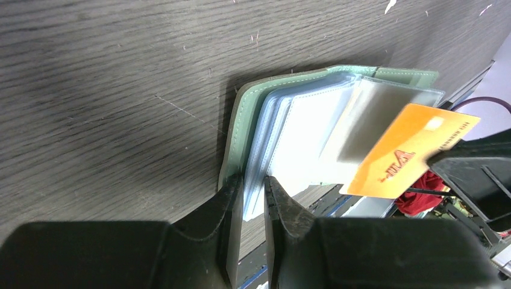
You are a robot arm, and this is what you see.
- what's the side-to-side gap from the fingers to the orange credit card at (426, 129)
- Right 11cm.
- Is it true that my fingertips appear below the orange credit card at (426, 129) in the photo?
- Yes.
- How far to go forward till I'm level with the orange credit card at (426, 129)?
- Approx. 3cm.
